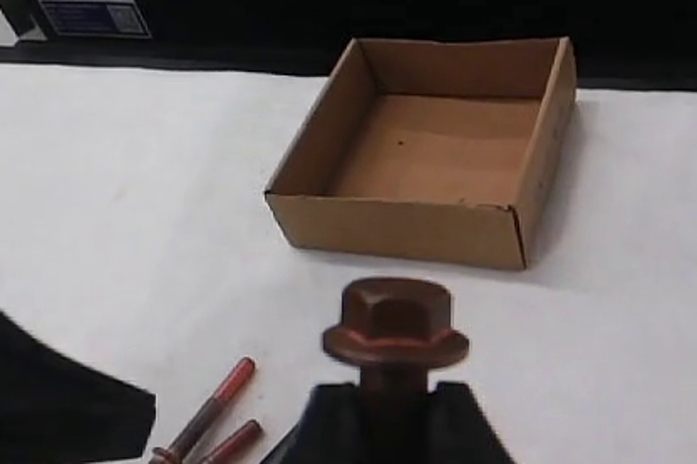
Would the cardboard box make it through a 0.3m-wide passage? yes
